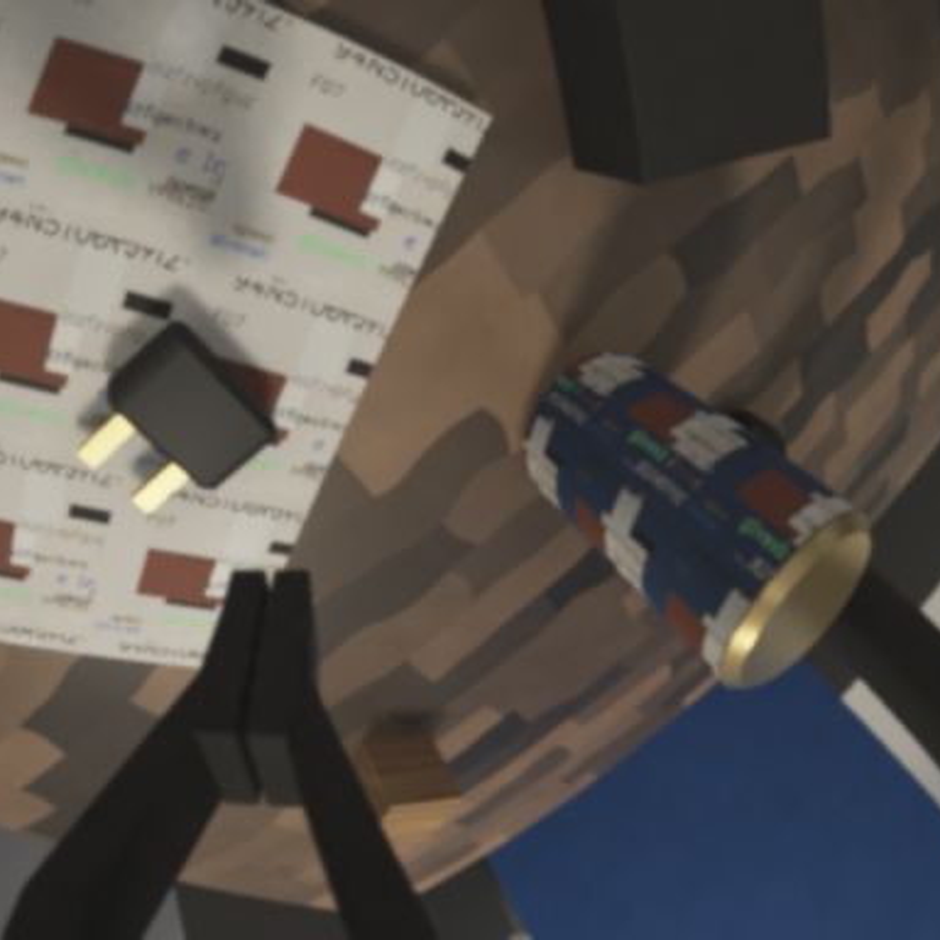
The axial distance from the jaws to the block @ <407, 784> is 75 millimetres.
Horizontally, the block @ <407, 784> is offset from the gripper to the right.
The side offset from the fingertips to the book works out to 57 millimetres left.
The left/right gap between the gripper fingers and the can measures 108 millimetres right.
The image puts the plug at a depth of 161 millimetres.
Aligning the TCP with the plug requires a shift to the left.
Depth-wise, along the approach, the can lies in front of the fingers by 46 millimetres.
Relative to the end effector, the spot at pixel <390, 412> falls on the right.
